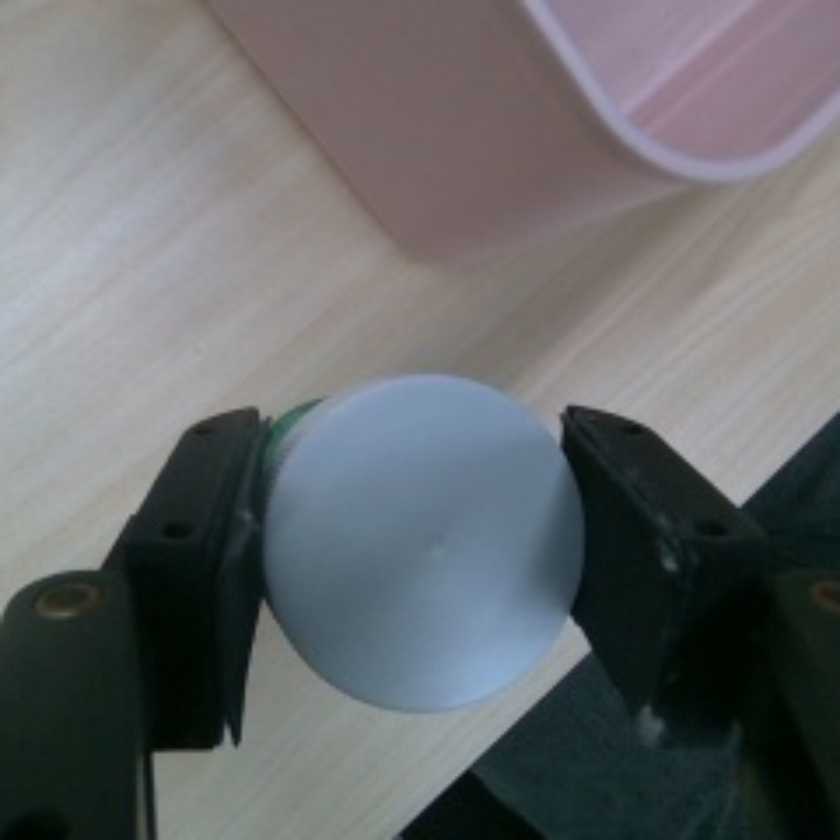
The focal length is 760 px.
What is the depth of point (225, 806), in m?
0.24
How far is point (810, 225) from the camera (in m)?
0.27
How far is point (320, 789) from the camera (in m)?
0.24
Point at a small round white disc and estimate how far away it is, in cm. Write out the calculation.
Pixel: (425, 498)
Edges: (423, 376), (423, 708)
Size in pixels = 708 − 376 = 332 px
Physical size ≈ 3.3 cm
Distance = focal length × physical size / size in pixels = 760 × 3.3 / 332 = 7.6 cm
